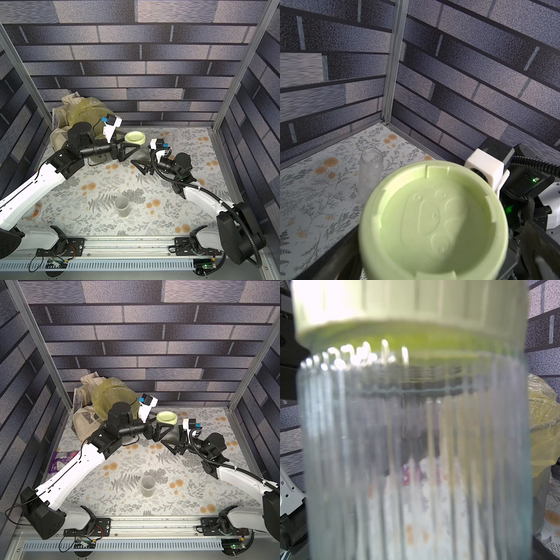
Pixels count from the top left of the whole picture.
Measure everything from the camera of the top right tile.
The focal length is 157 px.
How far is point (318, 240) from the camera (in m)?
0.38
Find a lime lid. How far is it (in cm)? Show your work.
Pixel: (436, 223)
Edges: (360, 220), (506, 220)
Span in pixels = 506 − 360 = 146 px
Actual span ≈ 7.2 cm
Distance from the camera = focal length × actual span ÷ span in pixels = 157 × 7.2 ÷ 146 = 7.7 cm
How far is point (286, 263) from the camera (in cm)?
33.0
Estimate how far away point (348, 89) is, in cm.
59.9
